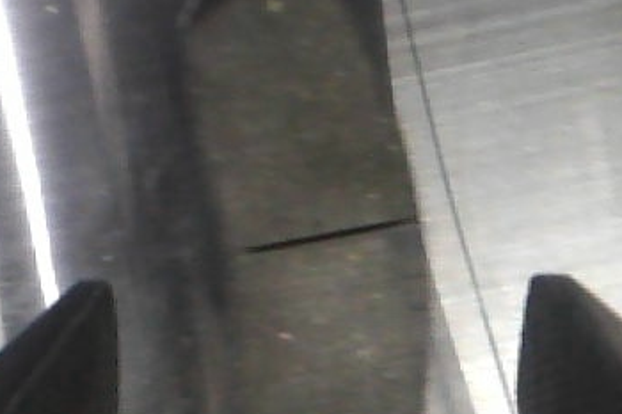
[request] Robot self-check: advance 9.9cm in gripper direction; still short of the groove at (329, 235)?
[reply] No
